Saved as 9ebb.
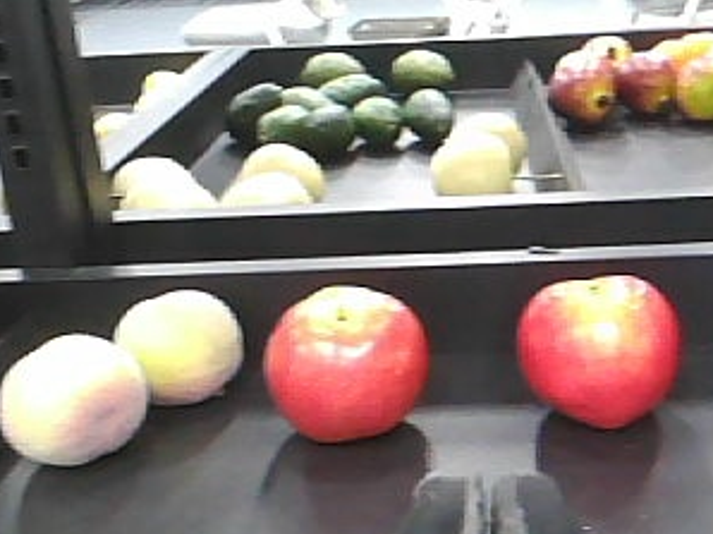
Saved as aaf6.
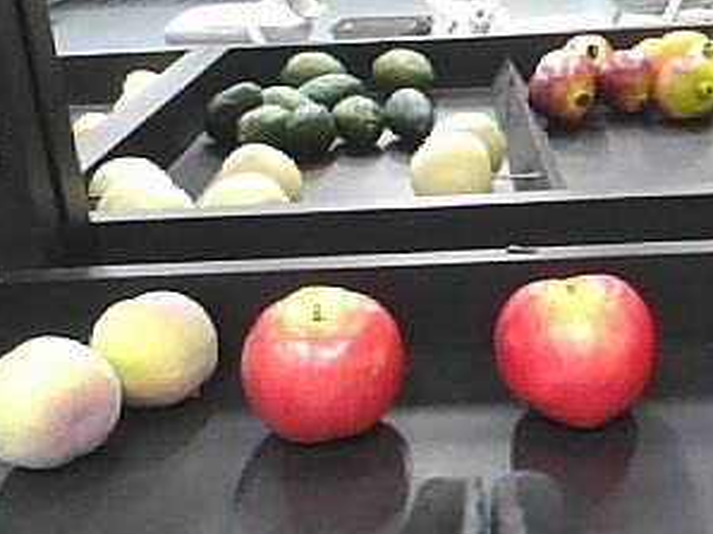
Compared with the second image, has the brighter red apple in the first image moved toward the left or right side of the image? Right
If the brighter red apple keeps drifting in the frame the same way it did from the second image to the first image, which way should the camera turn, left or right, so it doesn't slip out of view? Right
